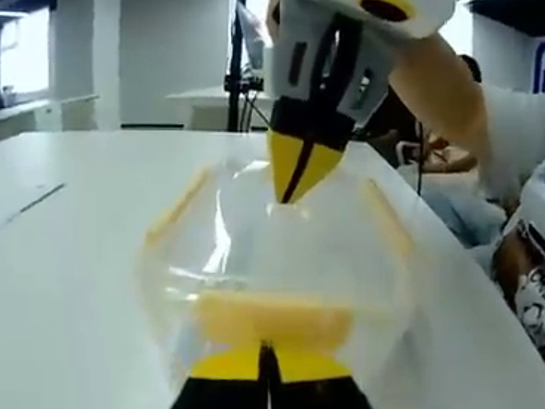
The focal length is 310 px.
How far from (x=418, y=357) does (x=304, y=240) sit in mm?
173

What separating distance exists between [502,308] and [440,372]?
0.364 feet

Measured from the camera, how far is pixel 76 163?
0.535m

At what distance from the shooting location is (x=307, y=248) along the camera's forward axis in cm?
31.0

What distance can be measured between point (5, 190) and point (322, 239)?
52.4 cm

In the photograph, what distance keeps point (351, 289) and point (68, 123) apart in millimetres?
4064

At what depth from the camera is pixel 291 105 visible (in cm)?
17.9

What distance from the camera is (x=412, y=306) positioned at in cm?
23.0

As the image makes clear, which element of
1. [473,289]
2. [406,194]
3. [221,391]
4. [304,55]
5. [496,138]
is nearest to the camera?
[221,391]

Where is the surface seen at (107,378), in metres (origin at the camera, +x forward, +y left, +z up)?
(0.150, 0.100, -0.107)

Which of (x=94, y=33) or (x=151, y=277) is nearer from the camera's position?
(x=151, y=277)

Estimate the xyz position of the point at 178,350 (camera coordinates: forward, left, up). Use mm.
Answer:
(181, 60, -95)

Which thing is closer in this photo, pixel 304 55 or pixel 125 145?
pixel 304 55

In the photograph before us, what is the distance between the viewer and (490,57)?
11.943 ft

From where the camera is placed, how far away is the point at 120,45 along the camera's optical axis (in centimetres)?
418.5

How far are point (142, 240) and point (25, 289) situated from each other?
13.4cm

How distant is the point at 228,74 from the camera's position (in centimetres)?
98.1

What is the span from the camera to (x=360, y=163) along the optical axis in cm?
61.5

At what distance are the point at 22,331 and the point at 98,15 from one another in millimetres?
4433

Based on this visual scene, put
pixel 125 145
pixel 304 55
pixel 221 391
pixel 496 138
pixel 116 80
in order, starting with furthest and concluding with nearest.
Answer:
1. pixel 116 80
2. pixel 125 145
3. pixel 496 138
4. pixel 304 55
5. pixel 221 391

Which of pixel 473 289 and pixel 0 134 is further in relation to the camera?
pixel 0 134

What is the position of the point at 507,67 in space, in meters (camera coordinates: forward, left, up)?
(3.643, -3.825, 2.190)

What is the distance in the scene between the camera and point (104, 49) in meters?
3.432
